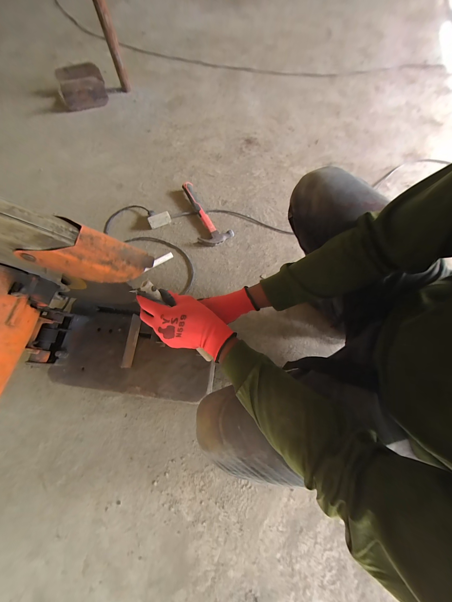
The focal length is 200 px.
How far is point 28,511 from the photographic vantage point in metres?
0.537

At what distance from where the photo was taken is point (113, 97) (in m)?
1.121

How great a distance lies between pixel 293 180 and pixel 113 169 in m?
0.834

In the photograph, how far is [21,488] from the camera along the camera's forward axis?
0.551 m

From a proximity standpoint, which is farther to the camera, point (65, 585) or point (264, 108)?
point (264, 108)

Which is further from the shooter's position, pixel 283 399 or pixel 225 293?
pixel 225 293

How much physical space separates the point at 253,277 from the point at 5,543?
0.991 m

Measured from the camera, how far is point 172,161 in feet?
3.164

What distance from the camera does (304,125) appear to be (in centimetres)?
106.6

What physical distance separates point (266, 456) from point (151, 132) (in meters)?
1.407

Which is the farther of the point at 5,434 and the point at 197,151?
the point at 197,151

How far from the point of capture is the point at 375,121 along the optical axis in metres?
1.050

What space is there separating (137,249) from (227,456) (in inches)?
13.78

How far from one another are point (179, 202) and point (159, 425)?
2.703 feet

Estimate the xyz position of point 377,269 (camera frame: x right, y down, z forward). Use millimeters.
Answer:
(222, -47, 298)

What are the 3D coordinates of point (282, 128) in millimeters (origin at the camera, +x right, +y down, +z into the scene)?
(292, -893, 1049)

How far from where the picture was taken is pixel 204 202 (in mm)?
859

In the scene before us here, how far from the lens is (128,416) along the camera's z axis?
602mm

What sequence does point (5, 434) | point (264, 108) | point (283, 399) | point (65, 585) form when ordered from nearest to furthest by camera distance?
point (283, 399) → point (65, 585) → point (5, 434) → point (264, 108)

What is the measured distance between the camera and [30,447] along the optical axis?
0.580m

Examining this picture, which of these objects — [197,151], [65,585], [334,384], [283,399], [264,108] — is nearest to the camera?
[283,399]

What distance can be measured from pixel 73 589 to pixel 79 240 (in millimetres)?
814

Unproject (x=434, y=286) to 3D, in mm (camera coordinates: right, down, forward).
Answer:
(325, -22, 317)
